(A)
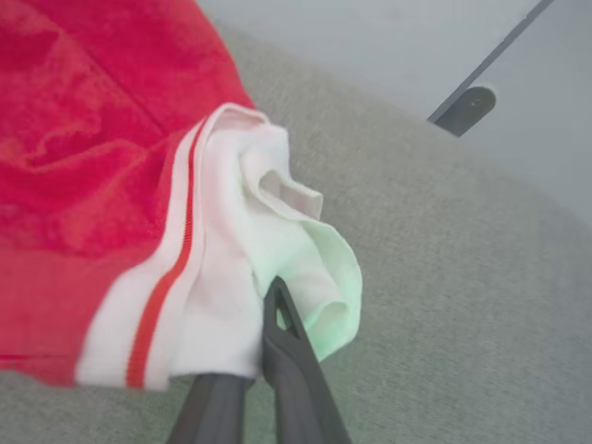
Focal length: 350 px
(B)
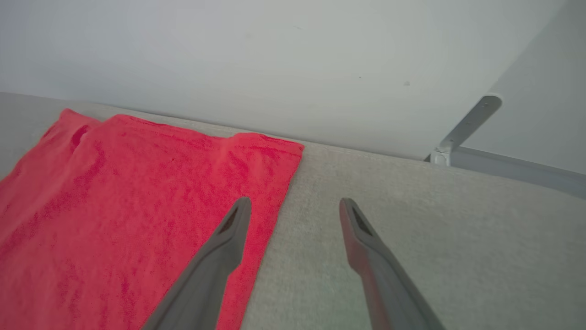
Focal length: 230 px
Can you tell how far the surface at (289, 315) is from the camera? ~0.185m
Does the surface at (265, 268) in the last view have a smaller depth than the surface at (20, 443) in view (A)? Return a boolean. false
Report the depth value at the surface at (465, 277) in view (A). ~0.236m
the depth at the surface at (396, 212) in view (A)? ~0.238m
